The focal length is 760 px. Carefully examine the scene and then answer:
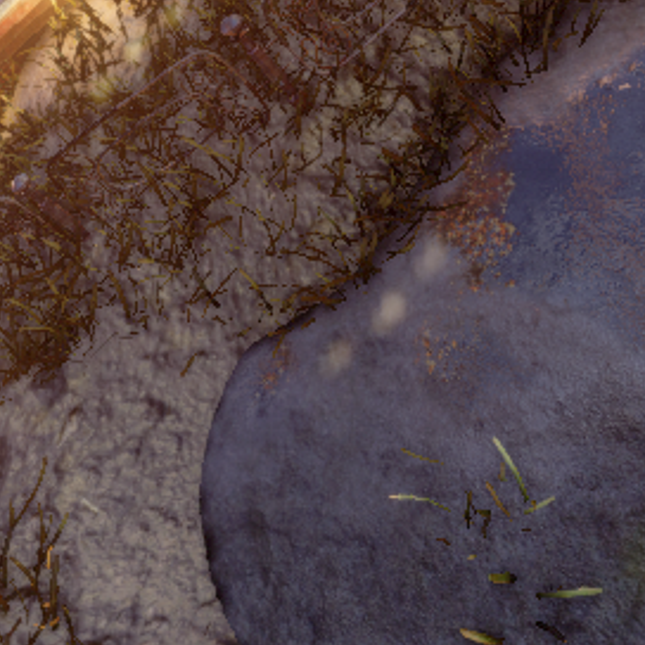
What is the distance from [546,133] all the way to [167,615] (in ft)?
11.1

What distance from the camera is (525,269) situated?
13.7ft

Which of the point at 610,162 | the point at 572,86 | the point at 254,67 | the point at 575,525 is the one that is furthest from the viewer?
the point at 254,67

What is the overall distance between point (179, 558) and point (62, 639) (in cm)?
70

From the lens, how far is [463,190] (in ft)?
15.4

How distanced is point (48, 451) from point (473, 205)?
125 inches

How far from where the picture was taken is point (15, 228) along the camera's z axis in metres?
5.75

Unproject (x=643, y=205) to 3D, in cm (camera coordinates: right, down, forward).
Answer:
(159, -62, 395)

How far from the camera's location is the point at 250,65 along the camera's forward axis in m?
4.92

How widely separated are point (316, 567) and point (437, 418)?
36.8 inches

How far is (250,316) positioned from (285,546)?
1.52 m

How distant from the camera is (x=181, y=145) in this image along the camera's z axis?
5.46m

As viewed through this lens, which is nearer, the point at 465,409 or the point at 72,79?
the point at 465,409

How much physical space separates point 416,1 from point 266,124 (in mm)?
1331

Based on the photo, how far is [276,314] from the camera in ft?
16.6

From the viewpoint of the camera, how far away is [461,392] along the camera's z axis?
4.05m

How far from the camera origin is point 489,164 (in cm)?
468

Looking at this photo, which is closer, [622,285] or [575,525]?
[575,525]

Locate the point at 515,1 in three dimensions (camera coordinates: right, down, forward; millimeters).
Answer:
(1341, -2241, 5083)

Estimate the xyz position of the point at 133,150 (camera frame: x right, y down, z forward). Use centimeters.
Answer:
(-145, -132, 556)

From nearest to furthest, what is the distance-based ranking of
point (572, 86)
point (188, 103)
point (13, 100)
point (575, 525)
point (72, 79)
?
point (575, 525) < point (572, 86) < point (188, 103) < point (72, 79) < point (13, 100)

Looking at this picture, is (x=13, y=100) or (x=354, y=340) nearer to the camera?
(x=354, y=340)

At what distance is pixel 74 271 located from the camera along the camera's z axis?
225 inches
